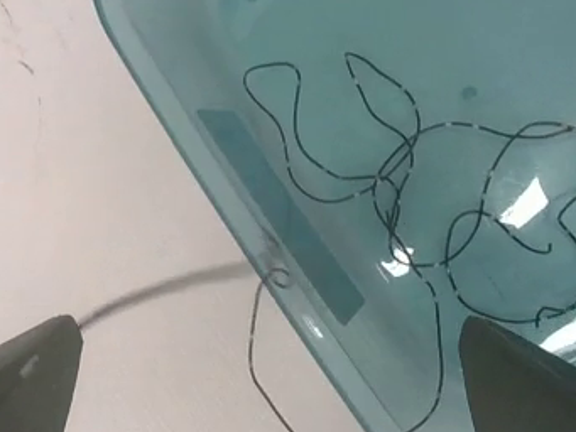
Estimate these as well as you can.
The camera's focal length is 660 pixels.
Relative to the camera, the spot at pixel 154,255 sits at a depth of 0.415 metres.
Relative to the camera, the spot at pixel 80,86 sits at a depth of 0.425 metres.
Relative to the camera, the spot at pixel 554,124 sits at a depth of 0.347 metres.
